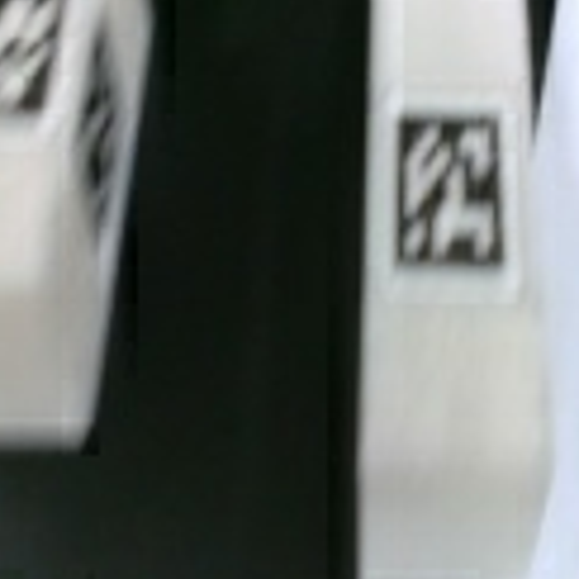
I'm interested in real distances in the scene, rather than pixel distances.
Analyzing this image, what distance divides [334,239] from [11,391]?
6.6 cm

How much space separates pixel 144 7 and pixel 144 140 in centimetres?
1.9

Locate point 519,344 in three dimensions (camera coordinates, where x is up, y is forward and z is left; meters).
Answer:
(-0.005, 0.121, -0.038)

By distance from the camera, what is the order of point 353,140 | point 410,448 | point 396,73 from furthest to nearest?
1. point 353,140
2. point 396,73
3. point 410,448

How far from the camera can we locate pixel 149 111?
18.2 cm

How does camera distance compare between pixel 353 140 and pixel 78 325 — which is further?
pixel 353 140

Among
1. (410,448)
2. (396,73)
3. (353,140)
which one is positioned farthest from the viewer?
(353,140)

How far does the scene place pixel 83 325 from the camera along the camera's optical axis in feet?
0.496

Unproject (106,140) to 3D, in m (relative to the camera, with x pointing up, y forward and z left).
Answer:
(0.018, 0.163, 0.038)

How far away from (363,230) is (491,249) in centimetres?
4.3

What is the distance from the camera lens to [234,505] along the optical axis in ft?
0.486

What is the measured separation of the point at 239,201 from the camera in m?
0.171

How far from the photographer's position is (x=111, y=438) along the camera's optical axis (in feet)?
0.509

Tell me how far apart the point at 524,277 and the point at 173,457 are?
72mm

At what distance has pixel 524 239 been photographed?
0.128 metres

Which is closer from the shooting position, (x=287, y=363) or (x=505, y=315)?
(x=505, y=315)

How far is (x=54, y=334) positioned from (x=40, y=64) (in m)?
0.030

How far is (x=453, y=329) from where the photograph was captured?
12.3 cm

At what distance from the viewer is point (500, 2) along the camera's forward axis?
0.147 meters

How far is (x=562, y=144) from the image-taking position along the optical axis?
170 millimetres

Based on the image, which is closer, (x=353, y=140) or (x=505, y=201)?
(x=505, y=201)

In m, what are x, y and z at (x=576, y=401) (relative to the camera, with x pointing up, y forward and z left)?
(-0.013, 0.148, -0.058)
